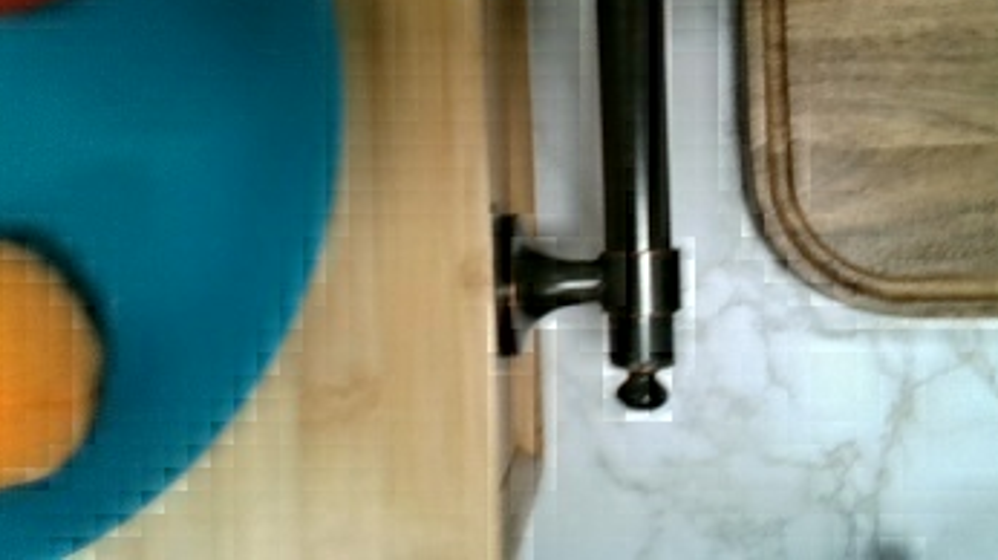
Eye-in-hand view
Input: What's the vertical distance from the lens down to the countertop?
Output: The camera is at 355mm.
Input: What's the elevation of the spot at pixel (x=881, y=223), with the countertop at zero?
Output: Its height is 16mm.
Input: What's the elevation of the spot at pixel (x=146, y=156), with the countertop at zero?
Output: Its height is 133mm.
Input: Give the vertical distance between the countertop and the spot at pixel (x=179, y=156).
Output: It's 134mm up.
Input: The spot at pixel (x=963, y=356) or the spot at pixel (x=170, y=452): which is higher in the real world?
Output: It's the spot at pixel (x=170, y=452).
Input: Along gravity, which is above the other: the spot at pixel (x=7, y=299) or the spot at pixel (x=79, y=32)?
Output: It's the spot at pixel (x=7, y=299).
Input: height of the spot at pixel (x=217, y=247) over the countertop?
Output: It's 138mm up.
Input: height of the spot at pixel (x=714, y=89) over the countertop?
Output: Its height is 0mm.
